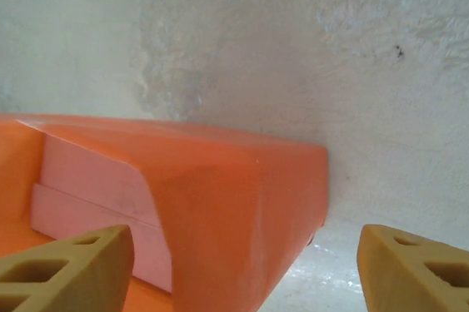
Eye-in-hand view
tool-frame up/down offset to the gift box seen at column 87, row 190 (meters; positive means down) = 0.04
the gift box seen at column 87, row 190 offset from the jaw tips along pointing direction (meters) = 0.08
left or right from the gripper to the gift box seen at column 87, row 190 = left
